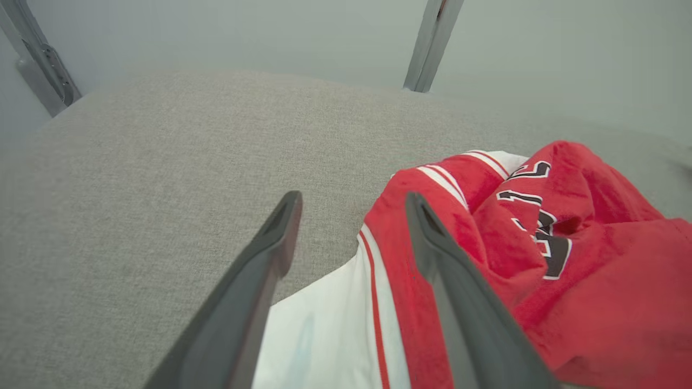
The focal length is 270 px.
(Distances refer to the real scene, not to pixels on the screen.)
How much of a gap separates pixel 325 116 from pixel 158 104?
0.201 meters

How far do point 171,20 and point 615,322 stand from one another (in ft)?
2.946

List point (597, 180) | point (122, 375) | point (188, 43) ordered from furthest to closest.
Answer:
point (188, 43) → point (597, 180) → point (122, 375)

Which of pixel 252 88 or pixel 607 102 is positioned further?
pixel 607 102

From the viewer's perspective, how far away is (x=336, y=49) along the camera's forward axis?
0.654 metres

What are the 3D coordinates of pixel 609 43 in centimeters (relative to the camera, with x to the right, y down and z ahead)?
(64.2, -34.3, 60.1)

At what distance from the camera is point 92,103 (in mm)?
309

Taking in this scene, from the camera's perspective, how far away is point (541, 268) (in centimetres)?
14.6

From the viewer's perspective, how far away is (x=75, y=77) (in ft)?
2.403

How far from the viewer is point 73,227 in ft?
0.635

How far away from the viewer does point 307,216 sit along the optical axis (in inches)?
8.70

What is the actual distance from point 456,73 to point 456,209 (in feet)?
2.087

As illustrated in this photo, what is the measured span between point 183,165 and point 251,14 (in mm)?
530

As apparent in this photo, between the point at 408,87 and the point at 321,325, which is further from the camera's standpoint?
the point at 408,87

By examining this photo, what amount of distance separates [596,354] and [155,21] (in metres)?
0.926

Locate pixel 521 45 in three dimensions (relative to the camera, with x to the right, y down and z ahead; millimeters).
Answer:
(428, -338, 621)

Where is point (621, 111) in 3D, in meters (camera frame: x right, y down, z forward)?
(0.803, -0.214, 0.723)

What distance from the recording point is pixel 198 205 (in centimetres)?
21.7

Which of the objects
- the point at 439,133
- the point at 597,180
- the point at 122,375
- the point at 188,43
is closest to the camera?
the point at 122,375

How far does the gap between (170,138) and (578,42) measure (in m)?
0.870

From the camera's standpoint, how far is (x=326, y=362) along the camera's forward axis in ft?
0.512

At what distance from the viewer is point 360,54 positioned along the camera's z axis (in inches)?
26.01
